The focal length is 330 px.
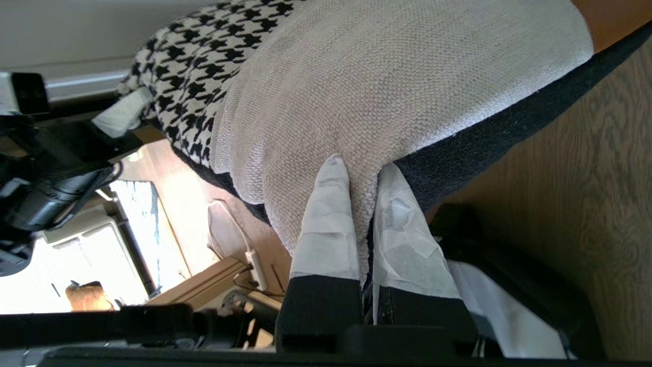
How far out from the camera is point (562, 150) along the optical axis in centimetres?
59.2

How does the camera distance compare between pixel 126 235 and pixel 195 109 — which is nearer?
pixel 195 109

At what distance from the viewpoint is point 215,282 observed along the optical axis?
5.179 feet

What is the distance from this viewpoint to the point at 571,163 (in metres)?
0.590

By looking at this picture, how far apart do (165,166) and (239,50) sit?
6.549ft

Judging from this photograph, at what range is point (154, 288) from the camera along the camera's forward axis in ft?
11.021

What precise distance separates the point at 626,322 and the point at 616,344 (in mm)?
59

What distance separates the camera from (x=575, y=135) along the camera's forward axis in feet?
1.873

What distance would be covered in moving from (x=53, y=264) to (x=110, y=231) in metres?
0.536

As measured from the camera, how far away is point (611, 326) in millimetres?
628

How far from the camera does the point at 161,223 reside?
2537 millimetres

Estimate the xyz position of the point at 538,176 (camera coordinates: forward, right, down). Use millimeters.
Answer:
(635, 416, -18)

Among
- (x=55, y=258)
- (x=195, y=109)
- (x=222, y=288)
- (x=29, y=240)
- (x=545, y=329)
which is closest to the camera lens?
(x=195, y=109)

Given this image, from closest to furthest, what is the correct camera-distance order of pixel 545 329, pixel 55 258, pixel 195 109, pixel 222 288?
pixel 195 109, pixel 545 329, pixel 222 288, pixel 55 258

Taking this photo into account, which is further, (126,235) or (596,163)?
(126,235)

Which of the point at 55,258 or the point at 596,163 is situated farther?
the point at 55,258

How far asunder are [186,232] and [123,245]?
164.7cm

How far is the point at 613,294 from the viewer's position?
23.98 inches

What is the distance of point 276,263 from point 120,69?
3.601ft

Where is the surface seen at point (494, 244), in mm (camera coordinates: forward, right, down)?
(699, 362, 127)

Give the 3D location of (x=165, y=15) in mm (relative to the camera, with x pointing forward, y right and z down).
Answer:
(544, -268, -284)

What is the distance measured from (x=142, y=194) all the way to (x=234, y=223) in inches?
57.19

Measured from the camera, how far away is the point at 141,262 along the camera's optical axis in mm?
3440
